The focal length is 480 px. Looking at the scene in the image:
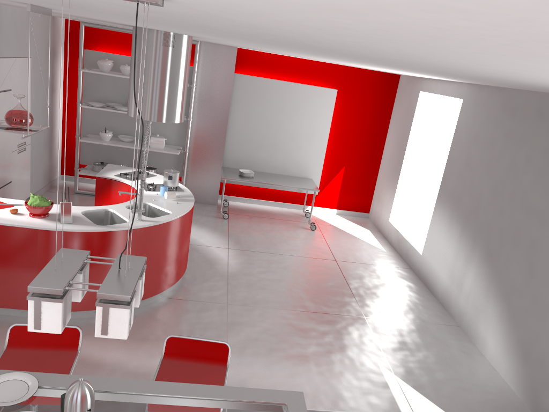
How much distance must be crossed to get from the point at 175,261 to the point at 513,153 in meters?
3.58

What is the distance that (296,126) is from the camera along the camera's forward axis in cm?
790

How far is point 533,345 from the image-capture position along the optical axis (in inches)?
163

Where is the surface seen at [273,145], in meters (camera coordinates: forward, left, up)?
(7.97, 0.02, 1.01)

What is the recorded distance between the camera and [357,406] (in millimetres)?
3762

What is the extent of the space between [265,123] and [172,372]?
5.67m

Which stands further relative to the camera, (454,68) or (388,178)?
(388,178)

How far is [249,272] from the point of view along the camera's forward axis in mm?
5807

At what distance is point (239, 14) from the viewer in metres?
1.48

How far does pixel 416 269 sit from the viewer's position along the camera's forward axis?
21.6ft

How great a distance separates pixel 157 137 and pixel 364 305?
13.4 feet

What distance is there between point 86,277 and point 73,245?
8.39 ft

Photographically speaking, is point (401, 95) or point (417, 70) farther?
point (401, 95)

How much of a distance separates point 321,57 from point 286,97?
2569 mm

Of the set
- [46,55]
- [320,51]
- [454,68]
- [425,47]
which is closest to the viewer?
[425,47]

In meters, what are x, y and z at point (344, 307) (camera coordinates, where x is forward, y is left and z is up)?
(5.32, -0.78, -1.14)

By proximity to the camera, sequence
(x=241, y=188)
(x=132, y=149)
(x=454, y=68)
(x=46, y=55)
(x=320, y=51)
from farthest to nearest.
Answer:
(x=241, y=188), (x=132, y=149), (x=46, y=55), (x=320, y=51), (x=454, y=68)

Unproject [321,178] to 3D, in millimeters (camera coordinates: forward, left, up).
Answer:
(8529, -851, 495)

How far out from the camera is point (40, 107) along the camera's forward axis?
6.84m

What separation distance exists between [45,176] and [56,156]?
51cm

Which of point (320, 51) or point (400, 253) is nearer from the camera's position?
point (320, 51)

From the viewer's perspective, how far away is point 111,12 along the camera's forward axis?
275 centimetres

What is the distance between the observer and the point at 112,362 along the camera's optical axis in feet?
12.5
